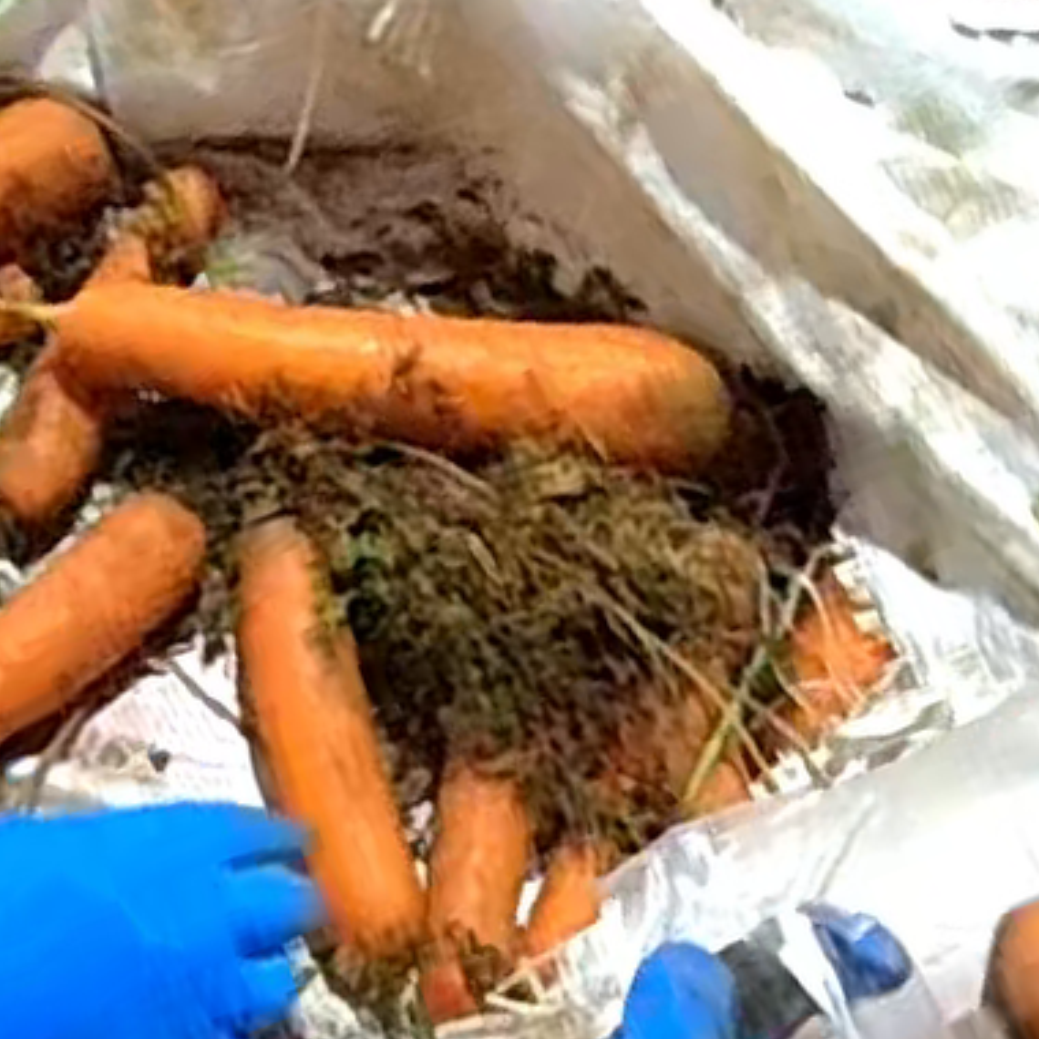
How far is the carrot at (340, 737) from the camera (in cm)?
53.1
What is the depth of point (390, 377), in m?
0.564
